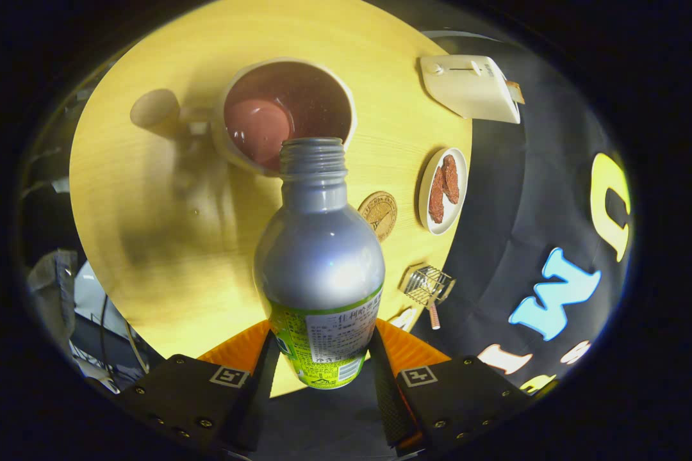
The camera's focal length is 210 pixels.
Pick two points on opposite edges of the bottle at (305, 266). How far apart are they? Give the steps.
Actual size ≈ 5.6 cm
Opposite edges: (255, 284), (378, 240)
Size in pixels = √((378 − 255)² + (284 − 240)²) = 131 px
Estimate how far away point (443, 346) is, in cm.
67.7
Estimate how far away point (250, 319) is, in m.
0.262
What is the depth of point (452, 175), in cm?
36.8
